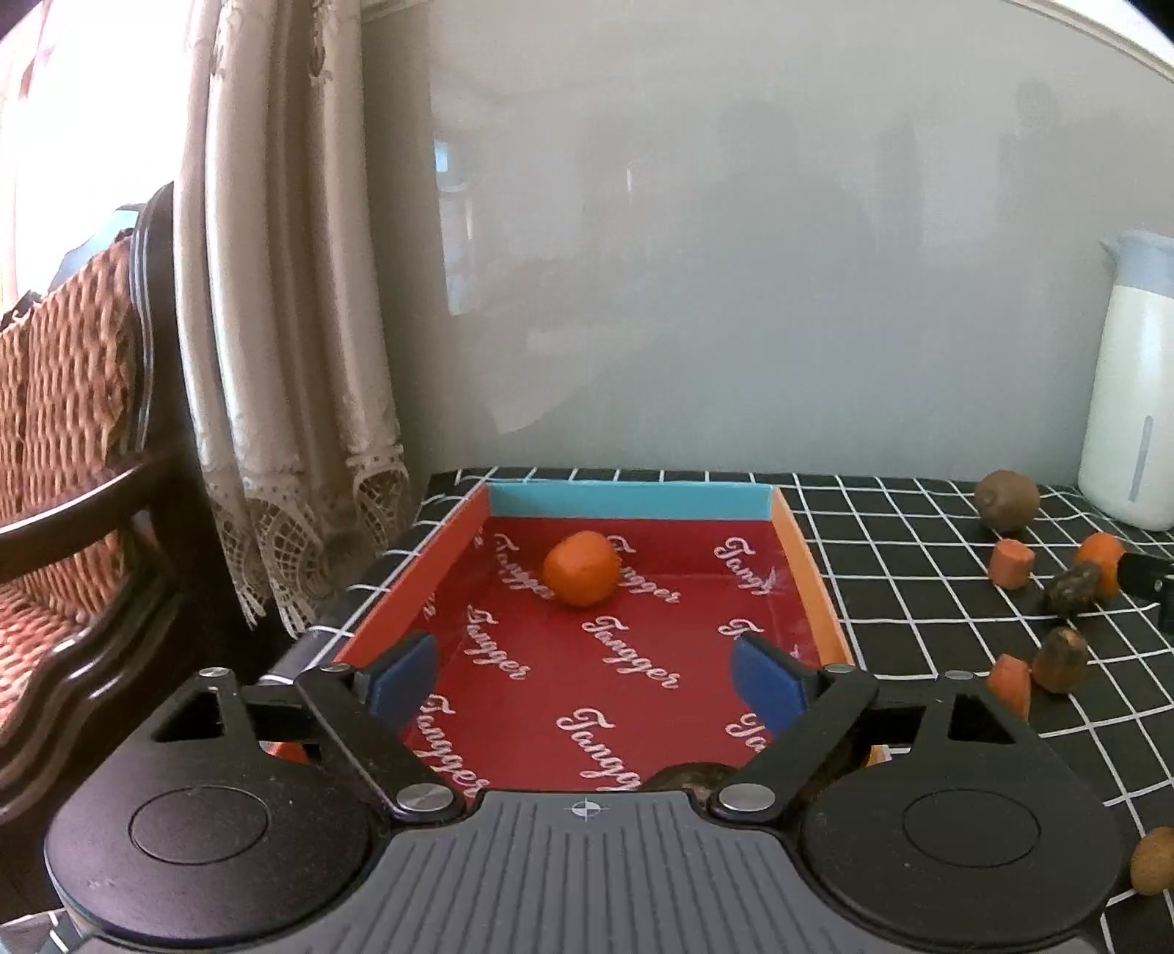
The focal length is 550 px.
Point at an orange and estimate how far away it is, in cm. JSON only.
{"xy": [582, 569], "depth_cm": 28.4}
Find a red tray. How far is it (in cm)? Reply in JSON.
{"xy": [811, 588], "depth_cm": 20.3}
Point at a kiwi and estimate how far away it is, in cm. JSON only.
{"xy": [1007, 501], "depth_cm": 31.5}
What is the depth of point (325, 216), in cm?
41.8
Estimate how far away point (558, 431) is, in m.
0.53
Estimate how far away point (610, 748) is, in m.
0.20
